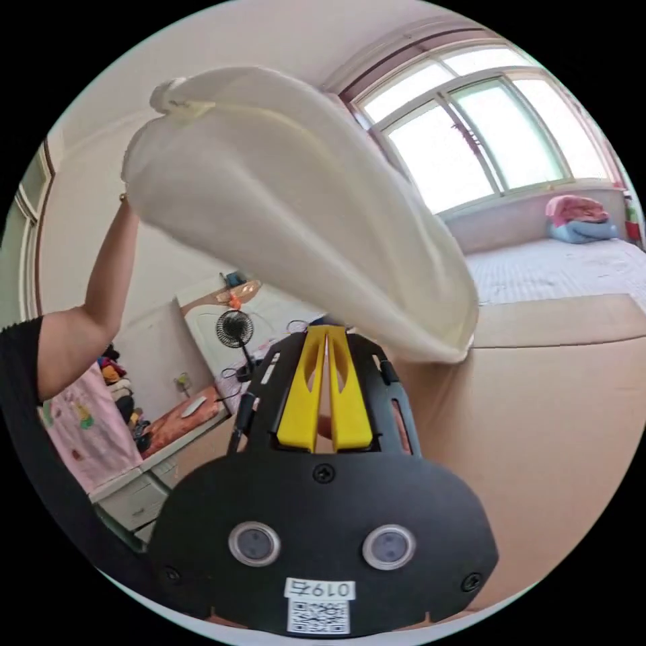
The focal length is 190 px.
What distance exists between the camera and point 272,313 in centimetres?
136.1

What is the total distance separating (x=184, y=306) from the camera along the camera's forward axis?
105.0cm

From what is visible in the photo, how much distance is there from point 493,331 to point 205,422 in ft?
3.80

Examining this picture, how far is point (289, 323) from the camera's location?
1.42 m

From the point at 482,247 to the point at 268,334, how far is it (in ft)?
7.17

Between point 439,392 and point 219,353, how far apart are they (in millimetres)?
1213

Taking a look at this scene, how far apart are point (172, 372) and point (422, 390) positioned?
4.720ft

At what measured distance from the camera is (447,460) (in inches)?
7.63

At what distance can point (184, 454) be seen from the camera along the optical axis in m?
0.44

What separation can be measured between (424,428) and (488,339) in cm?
32.9

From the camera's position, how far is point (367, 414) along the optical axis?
0.07m

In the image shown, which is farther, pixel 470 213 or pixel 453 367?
pixel 470 213

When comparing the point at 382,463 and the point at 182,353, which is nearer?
the point at 382,463

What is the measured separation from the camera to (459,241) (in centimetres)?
157.9

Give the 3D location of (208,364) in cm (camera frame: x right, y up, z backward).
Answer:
(-74.3, -24.3, -107.5)

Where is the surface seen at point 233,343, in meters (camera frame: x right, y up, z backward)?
(-0.465, -0.087, -0.908)

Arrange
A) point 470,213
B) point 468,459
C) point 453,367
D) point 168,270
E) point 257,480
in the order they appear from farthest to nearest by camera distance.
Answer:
1. point 470,213
2. point 168,270
3. point 453,367
4. point 468,459
5. point 257,480

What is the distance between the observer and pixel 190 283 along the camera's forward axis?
1.12m

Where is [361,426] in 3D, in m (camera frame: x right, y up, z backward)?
(0.014, -0.036, -0.062)

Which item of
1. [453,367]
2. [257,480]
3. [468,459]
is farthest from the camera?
[453,367]

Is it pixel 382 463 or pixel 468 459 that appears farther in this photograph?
pixel 468 459

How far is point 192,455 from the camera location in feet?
1.39

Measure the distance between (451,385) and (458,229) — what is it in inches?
80.23
